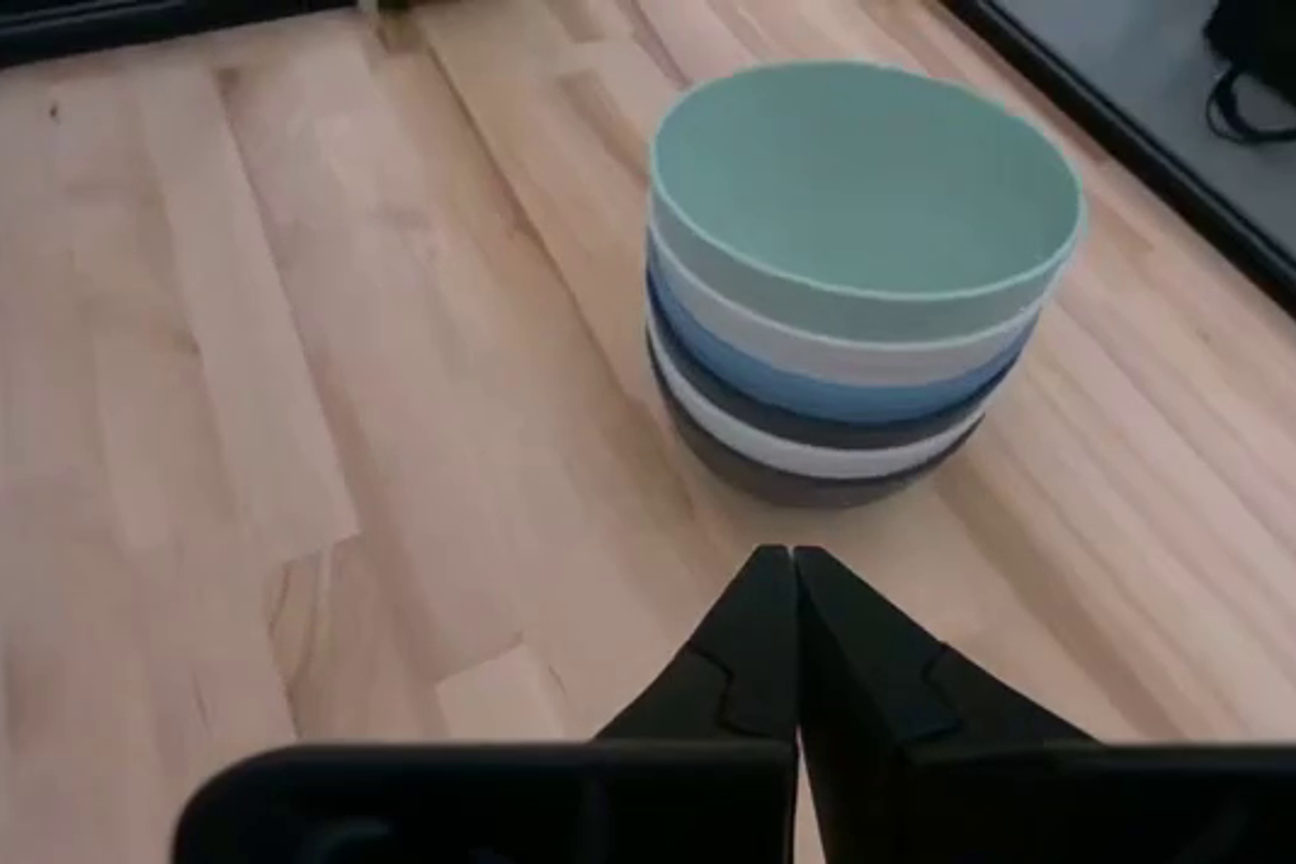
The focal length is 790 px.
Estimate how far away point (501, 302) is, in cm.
42.6
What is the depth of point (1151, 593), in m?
0.369
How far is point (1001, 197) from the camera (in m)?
0.295
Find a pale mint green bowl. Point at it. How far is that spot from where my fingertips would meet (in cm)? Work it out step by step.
Where the fingertips would meet: pixel (804, 578), depth ~ 10.9 cm
Pale mint green bowl: pixel (870, 202), depth ~ 32.6 cm
Ahead = object depth - fingertip depth = 32.6 - 10.9 = 21.7 cm
Right of the fingertips ~ 4.8 cm
Down from the fingertips ~ -11.9 cm
Straight-line distance = sqrt(ahead**2 + right**2 + down**2) = sqrt(21.7**2 + 4.8**2 + (-11.9)**2) = 25.2 cm
